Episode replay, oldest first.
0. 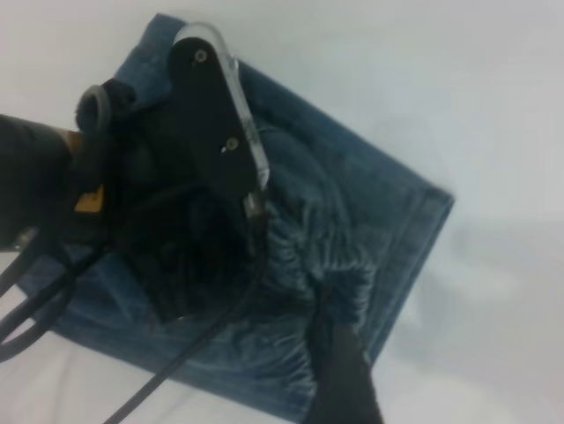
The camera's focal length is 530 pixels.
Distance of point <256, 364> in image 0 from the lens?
0.384 m
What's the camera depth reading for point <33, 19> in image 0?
0.478 m
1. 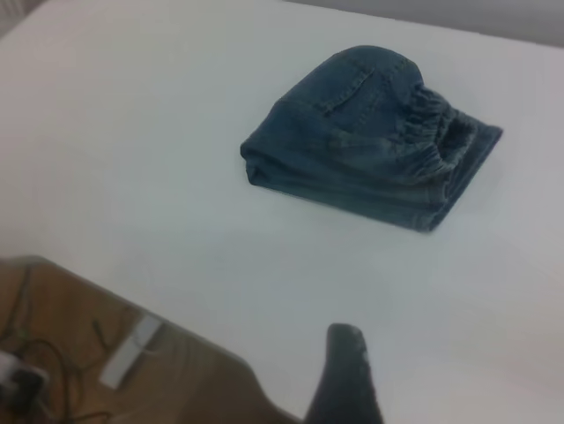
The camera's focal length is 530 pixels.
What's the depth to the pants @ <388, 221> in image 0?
0.379 m
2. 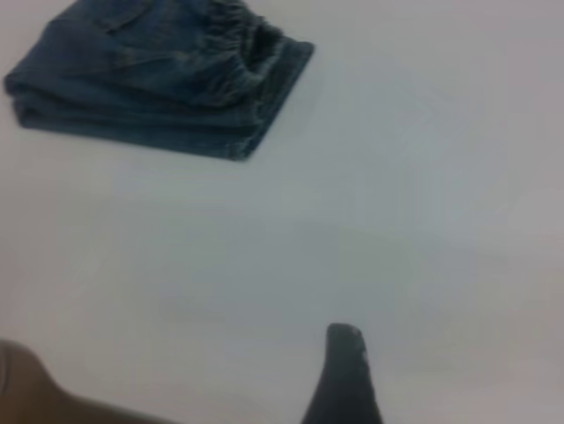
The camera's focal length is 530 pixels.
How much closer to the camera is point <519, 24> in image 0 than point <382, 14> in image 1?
0.545 m
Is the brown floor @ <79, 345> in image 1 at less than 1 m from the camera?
yes
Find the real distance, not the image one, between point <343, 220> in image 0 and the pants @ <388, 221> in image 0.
0.031 m
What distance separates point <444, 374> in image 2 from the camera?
0.396 m
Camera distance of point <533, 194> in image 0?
0.365 m
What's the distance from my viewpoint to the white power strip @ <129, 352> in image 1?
0.566 m
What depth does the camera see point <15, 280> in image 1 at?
0.651 m
